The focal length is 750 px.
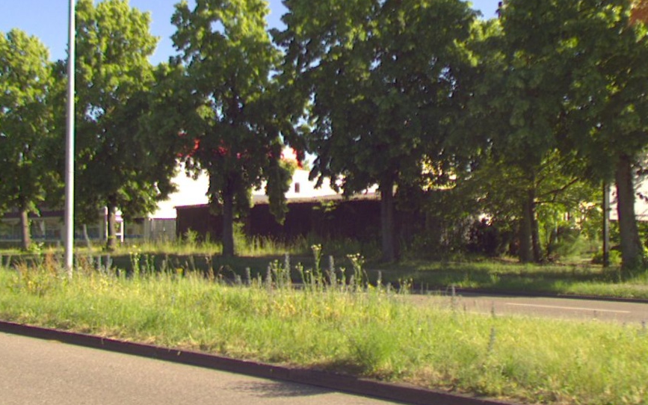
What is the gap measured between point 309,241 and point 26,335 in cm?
2966

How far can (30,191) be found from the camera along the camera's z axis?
4841 cm

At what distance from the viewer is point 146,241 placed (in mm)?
55744

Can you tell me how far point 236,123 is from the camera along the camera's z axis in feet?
124

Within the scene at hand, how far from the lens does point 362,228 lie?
4340 cm

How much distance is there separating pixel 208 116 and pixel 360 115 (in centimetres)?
1026

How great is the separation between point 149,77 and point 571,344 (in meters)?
37.9

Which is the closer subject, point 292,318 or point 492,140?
point 292,318

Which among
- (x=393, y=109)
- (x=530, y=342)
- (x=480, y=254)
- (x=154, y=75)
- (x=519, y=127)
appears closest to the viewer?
(x=530, y=342)

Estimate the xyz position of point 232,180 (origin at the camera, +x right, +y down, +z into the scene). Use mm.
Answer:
(-4745, -1094, 37928)

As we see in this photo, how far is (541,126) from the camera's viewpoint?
933 inches

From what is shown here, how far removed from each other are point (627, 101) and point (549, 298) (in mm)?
6461

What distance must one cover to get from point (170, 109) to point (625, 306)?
2169cm

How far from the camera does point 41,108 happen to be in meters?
51.8

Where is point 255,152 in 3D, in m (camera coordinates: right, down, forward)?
(-3.27, -2.28, 35.32)

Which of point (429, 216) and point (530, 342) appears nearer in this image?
point (530, 342)

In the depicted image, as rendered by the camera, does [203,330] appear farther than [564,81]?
No

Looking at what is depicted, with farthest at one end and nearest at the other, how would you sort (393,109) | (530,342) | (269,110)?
(269,110) → (393,109) → (530,342)

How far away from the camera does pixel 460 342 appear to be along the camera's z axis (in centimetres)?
821

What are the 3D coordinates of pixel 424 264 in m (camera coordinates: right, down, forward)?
(4.64, 2.86, 35.15)

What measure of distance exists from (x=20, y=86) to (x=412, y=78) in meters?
31.8

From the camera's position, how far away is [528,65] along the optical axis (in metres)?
29.8

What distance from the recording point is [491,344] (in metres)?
7.99
